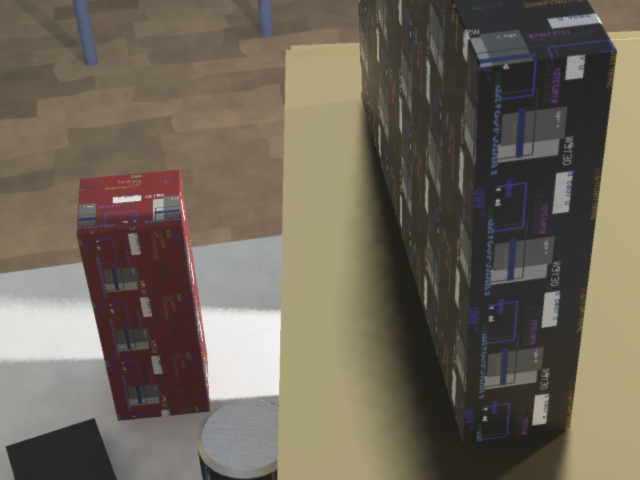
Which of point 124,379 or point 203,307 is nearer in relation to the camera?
point 124,379

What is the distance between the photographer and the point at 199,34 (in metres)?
2.85

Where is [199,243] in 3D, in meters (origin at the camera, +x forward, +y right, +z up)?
(2.343, -0.214, -0.006)

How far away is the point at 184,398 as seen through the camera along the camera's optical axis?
110.2 centimetres

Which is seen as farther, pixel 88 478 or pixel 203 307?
pixel 203 307

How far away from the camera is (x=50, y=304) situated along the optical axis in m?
1.22

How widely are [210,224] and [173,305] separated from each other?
4.447ft

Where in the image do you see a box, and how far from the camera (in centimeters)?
(494,188), 52.8 centimeters

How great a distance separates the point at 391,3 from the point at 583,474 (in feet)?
0.83

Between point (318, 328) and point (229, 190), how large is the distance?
5.807ft

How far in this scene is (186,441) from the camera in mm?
1093

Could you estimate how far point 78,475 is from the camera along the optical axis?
104.4cm

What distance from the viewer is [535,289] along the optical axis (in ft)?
1.87

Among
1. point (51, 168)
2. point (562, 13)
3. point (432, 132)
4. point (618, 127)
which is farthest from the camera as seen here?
point (51, 168)

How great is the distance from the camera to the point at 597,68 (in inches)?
19.52

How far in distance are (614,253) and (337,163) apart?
176 mm

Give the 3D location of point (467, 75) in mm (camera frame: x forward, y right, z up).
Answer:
(510, 57, 64)

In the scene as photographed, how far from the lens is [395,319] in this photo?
0.70 m
